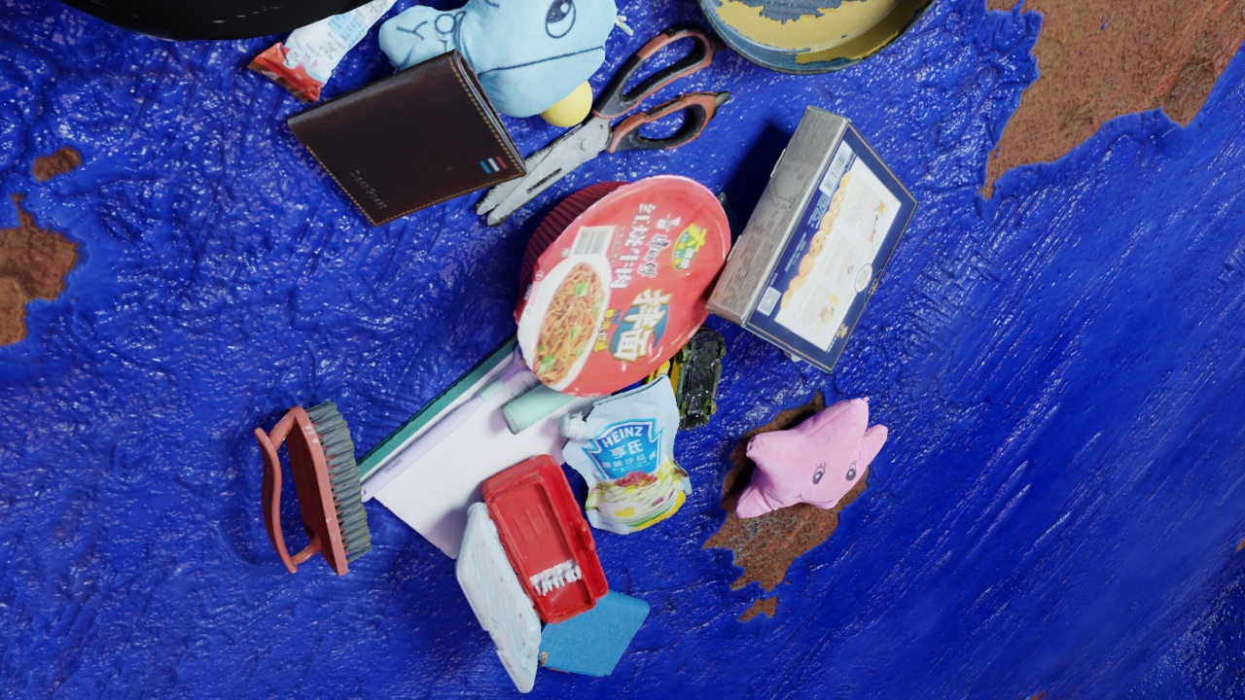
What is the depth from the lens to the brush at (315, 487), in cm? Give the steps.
Edge pixels: (305, 409), (336, 574)
True size across the view ≈ 12.8 cm
Size in the image = √((336 - 305)² + (574 - 409)²) = 168 px
Focal length ≈ 890 px
Depth = focal length · true size / size in the image = 890 · 12.8 / 168 = 67.8 cm
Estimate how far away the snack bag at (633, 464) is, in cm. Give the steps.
Edge pixels: (608, 397), (658, 522)
True size across the view ≈ 12.5 cm
Size in the image = √((658 - 608)² + (522 - 397)²) = 135 px
Depth = focal length · true size / size in the image = 890 · 12.5 / 135 = 82.4 cm
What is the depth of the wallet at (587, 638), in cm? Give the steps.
Edge pixels: (542, 628), (640, 628)
True size across the view ≈ 10.5 cm
Size in the image = 640 - 542 = 98 px
Depth = focal length · true size / size in the image = 890 · 10.5 / 98 = 95.4 cm
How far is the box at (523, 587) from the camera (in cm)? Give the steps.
Edge pixels: (547, 454), (523, 692)
True size across the view ≈ 21.9 cm
Size in the image = √((547 - 523)² + (692 - 454)²) = 239 px
Depth = focal length · true size / size in the image = 890 · 21.9 / 239 = 81.6 cm
